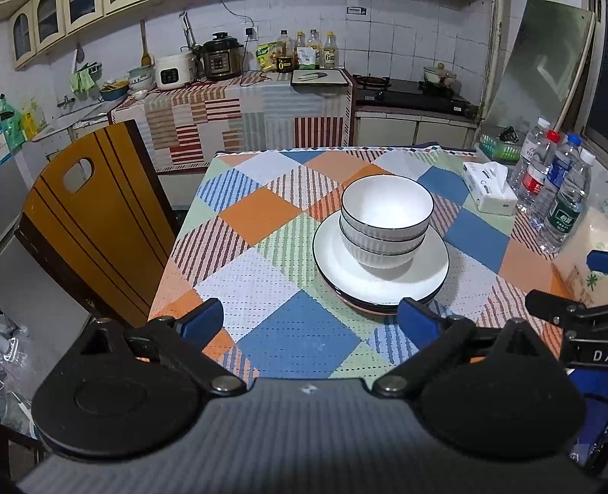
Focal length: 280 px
Prompt: Please compare the surface at (x=187, y=361) and the surface at (x=281, y=78) and say which is nearer to the camera.
Response: surface at (x=187, y=361)

Prompt: Depth of the surface at (x=240, y=408) from the viewer (m)? Number only.
Response: 0.05

Prompt: How far off is the surface at (x=331, y=236) from whoever took this picture (m)? Number only.
Response: 0.45

Prompt: Determine the distance from the surface at (x=461, y=97) to the surface at (x=115, y=55). Report lengths in m. Number only.
Response: 2.27

Prompt: Can you tell how far the surface at (x=115, y=55) is from the camera (m)? Number only.
Response: 1.29

